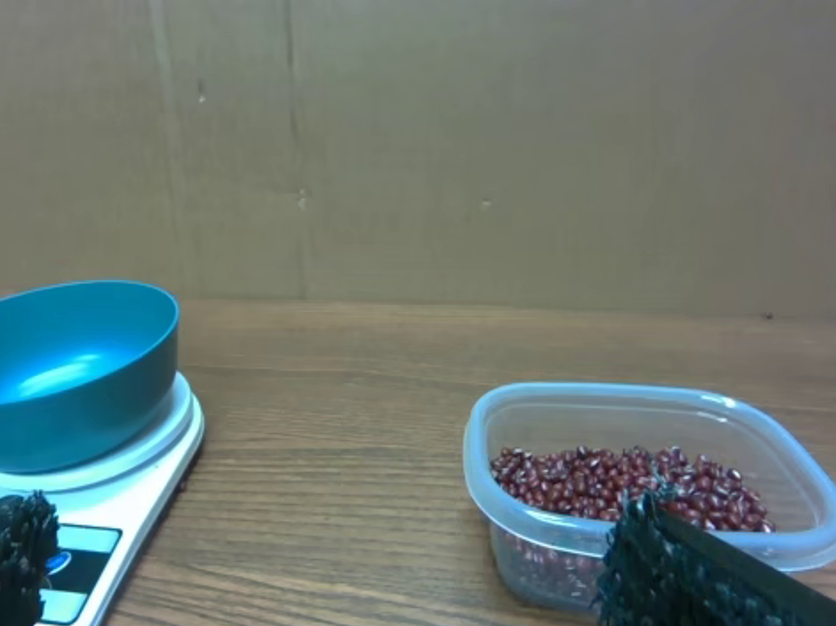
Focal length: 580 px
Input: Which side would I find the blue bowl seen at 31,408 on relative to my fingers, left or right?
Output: Left
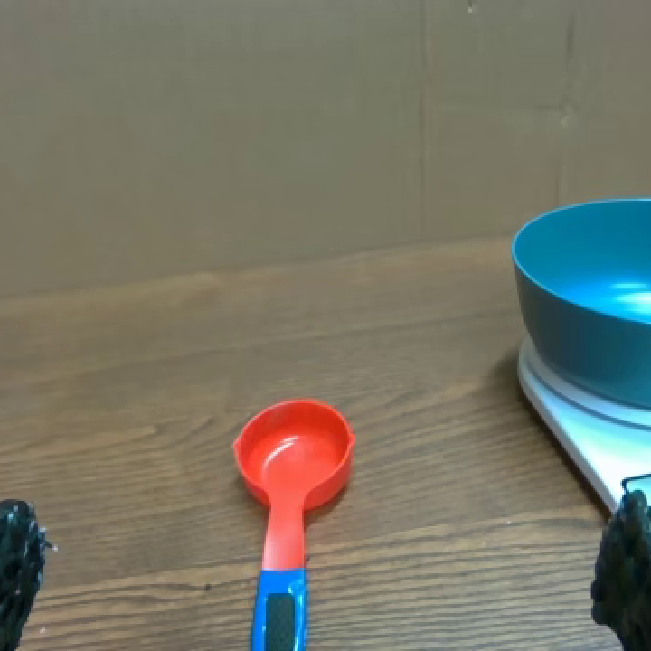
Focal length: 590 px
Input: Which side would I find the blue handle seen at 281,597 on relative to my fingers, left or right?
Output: Left
